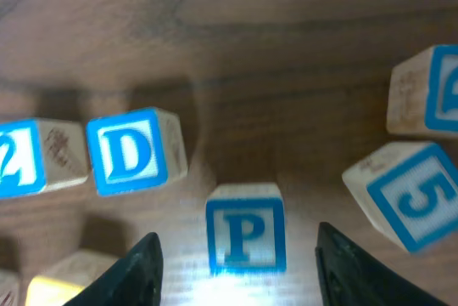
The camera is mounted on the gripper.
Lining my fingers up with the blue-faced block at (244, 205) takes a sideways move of 5 millimeters to the right.
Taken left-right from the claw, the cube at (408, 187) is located 63 millimeters to the right.
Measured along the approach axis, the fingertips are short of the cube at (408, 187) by 12 millimeters.
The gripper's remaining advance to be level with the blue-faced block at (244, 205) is 14 millimeters.
